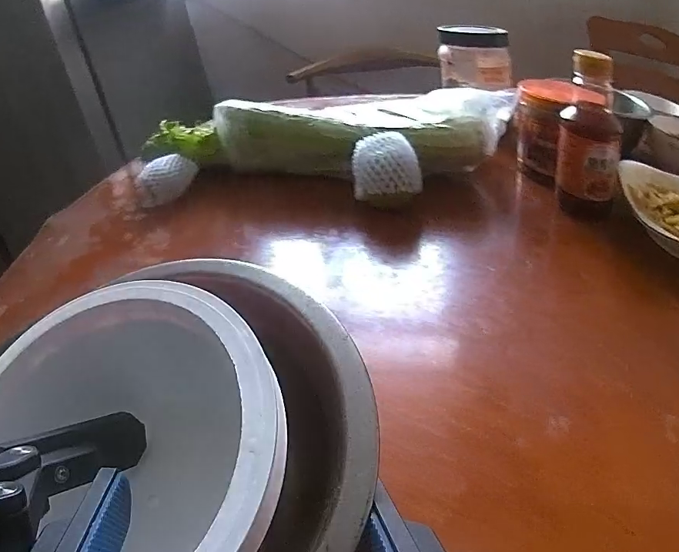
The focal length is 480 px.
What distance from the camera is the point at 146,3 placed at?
3.437ft

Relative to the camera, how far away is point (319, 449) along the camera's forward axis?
0.351 feet

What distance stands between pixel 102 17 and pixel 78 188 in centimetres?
41.7

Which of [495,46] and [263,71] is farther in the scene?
[263,71]

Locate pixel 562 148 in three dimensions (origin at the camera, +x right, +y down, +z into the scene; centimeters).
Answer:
(20.9, -12.2, 39.7)

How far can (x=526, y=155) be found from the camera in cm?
47.3

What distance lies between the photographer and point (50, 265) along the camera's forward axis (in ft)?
1.43

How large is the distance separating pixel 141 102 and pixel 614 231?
1.05 m

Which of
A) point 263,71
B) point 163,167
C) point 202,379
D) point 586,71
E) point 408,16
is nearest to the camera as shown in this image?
point 202,379

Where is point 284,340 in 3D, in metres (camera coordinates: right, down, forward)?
(-0.015, 0.018, 0.130)

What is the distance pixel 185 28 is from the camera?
1.25m

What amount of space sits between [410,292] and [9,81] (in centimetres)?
98.3

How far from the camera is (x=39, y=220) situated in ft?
3.40

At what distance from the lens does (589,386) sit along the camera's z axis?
257 mm

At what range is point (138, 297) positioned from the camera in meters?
0.13

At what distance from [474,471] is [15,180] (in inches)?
46.68

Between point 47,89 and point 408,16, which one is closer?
point 47,89

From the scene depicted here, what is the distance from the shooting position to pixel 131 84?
1005mm

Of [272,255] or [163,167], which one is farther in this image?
[163,167]

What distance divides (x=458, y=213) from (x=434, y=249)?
6.3 cm

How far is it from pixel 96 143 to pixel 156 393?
3.070 feet

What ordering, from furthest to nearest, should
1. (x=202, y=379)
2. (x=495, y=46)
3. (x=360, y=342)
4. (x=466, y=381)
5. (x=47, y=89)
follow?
(x=47, y=89)
(x=495, y=46)
(x=360, y=342)
(x=466, y=381)
(x=202, y=379)

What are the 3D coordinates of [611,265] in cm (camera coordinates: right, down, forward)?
(22.9, -1.8, 35.2)
